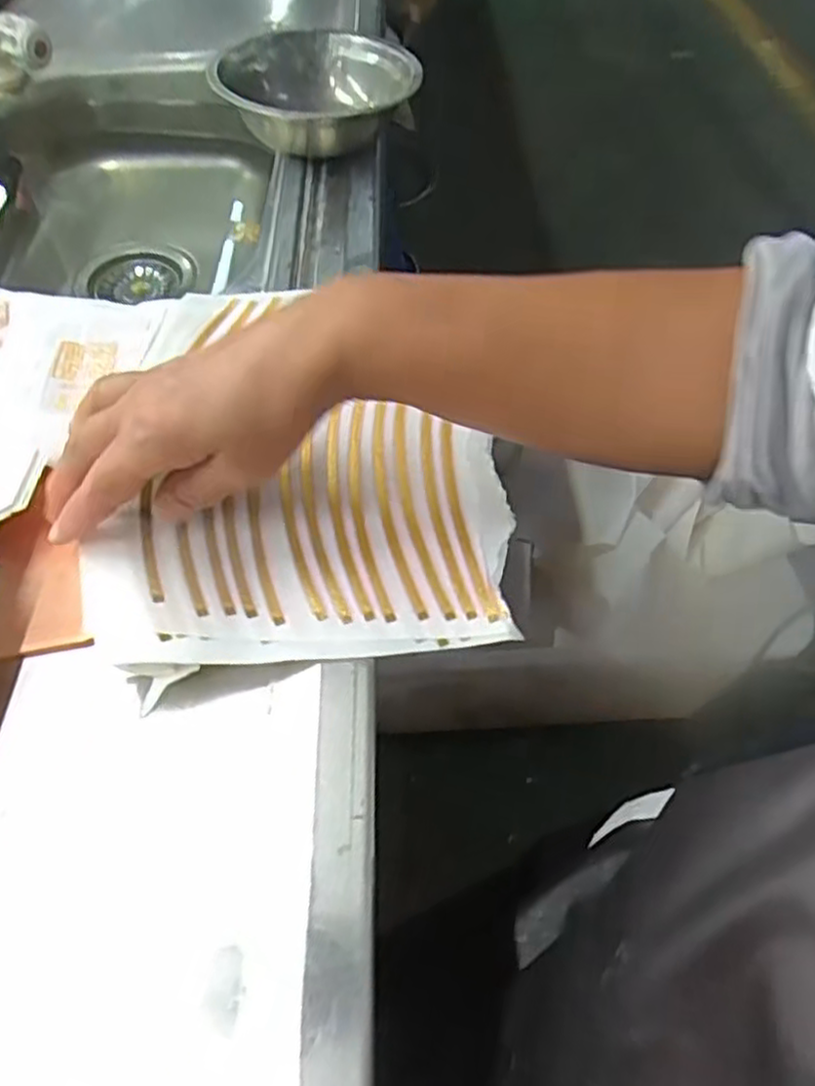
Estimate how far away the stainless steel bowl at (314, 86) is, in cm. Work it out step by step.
Edges: (206, 78), (423, 78)
Physical size ≈ 18.0 cm
Size in the image = 423 − 206 = 217 px
Focal length ≈ 740 px
Depth = focal length × physical size / size in the image = 740 × 18.0 / 217 = 61.4 cm
